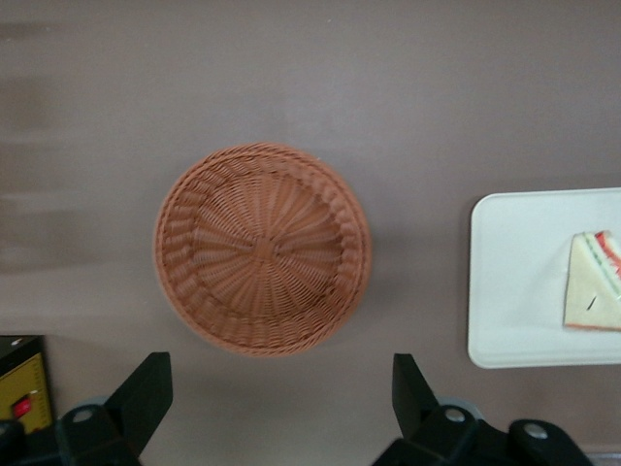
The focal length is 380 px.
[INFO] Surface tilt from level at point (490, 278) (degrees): 1
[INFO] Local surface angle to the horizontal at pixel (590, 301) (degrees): 0
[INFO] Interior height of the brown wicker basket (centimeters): 4.6
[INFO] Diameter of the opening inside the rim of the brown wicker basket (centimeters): 27.3
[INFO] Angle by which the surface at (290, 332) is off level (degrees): 52
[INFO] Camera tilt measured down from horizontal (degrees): 81
